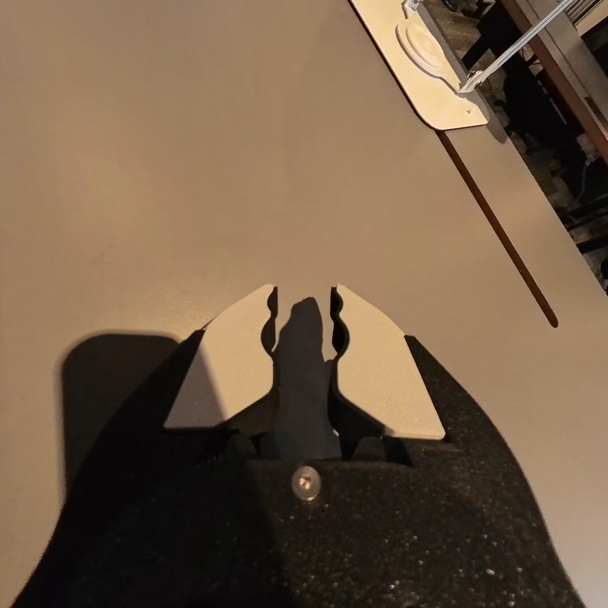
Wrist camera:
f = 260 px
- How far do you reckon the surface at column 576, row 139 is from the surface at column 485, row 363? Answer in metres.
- 1.599 m.
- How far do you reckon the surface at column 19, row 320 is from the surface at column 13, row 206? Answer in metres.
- 0.055 m.
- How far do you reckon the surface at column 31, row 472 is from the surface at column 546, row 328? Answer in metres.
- 0.406 m.
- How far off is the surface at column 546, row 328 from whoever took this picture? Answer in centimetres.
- 27.4 cm.
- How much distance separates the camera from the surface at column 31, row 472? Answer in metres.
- 0.098 m.
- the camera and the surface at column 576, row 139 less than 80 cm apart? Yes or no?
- No.
